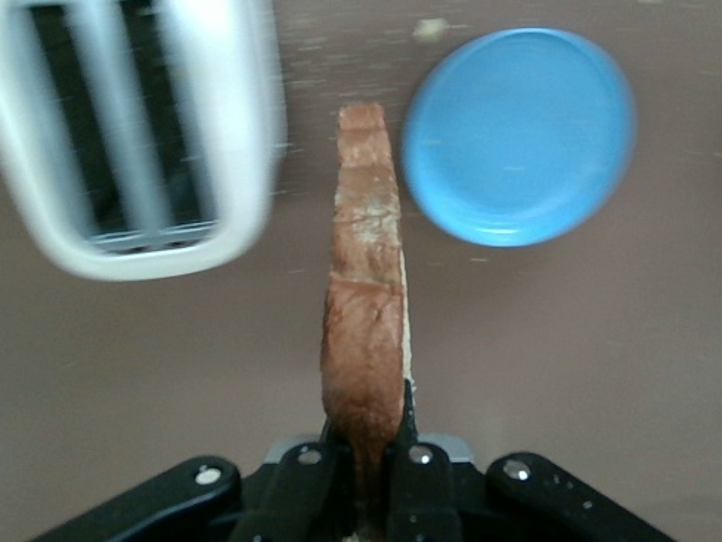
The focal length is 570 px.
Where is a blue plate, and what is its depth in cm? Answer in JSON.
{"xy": [518, 132], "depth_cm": 51.0}
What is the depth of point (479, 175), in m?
0.52
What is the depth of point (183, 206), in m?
0.33
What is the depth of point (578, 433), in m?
0.69
